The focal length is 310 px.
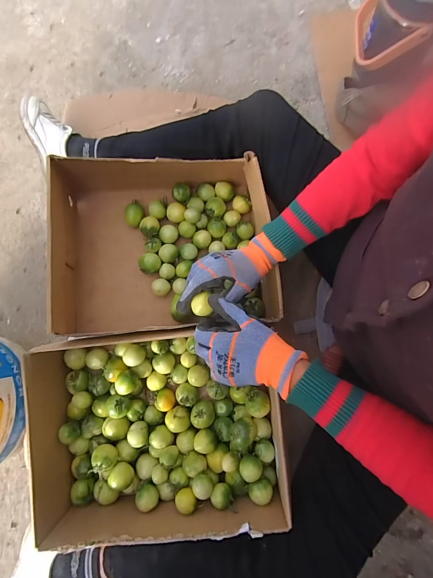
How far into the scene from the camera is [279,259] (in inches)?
17.52

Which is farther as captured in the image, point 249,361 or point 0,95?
point 0,95

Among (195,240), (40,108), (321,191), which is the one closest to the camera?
(321,191)

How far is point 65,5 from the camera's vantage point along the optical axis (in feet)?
2.599

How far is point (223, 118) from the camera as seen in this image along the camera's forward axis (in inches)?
20.25

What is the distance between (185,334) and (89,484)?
30.8 cm

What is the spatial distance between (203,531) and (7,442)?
387 millimetres

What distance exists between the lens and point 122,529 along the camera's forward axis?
1.491 ft

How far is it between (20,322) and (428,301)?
74.1 cm

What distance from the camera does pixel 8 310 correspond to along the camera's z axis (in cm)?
68.9

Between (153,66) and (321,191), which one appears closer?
(321,191)

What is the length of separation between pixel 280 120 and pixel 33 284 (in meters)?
0.600

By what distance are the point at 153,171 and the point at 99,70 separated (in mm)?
454

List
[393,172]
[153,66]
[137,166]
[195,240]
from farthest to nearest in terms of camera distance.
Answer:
[153,66] > [195,240] > [137,166] > [393,172]

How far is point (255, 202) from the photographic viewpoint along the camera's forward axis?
1.726 feet

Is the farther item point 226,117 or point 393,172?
point 226,117

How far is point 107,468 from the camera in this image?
1.575ft

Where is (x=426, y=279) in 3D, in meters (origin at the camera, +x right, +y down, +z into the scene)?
(0.157, -0.007, 0.225)

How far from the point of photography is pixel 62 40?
780 millimetres

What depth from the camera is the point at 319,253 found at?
0.549m

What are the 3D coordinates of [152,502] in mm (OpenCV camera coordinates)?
(-97, 326, 489)

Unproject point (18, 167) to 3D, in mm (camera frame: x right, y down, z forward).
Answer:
(-469, -291, 737)

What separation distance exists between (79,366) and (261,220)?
15.48 inches
